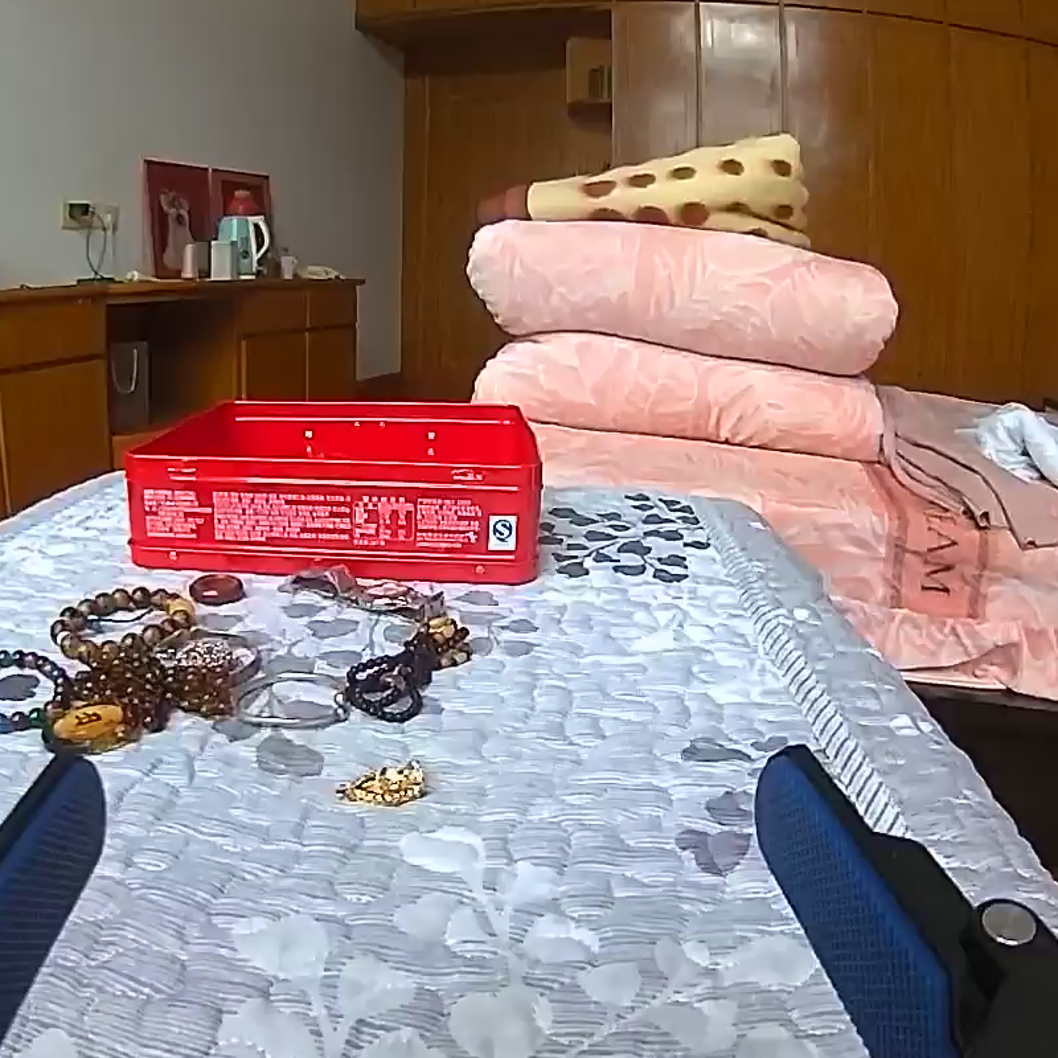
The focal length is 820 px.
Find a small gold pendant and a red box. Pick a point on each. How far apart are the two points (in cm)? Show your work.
Small gold pendant: pixel (389, 788), depth ≈ 27.0 cm
Red box: pixel (381, 489), depth ≈ 45.5 cm
Gap across the image ≈ 11.1 cm
Depth gap = 45.5 - 27.0 = 18.5 cm
Total distance = √(gap across the image² + depth gap²) = √(11.1² + 18.5²) = 21.6 cm
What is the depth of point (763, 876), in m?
0.22
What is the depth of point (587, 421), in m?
1.20
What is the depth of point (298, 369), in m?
2.95
